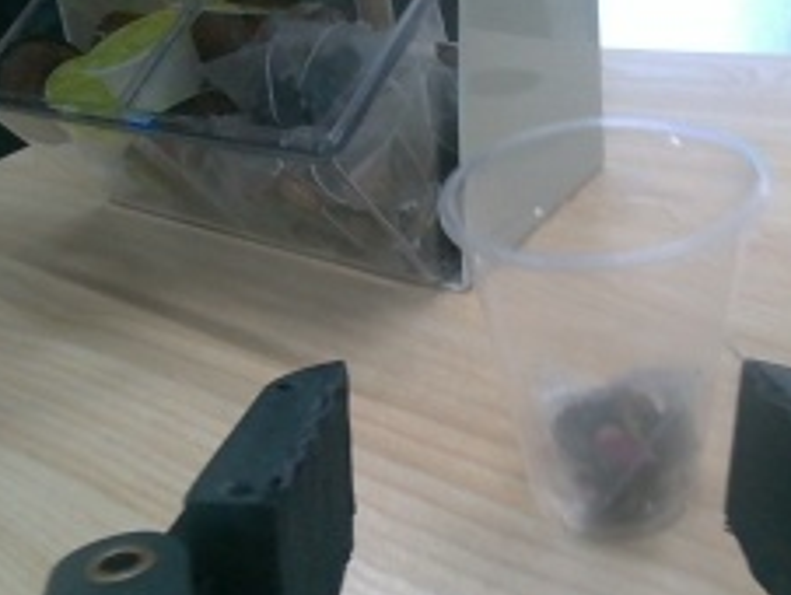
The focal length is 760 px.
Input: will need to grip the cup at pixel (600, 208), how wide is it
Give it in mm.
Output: approximately 57 millimetres
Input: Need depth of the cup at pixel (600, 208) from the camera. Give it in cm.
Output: approximately 21 centimetres
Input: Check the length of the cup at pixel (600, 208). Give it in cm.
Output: approximately 10 centimetres
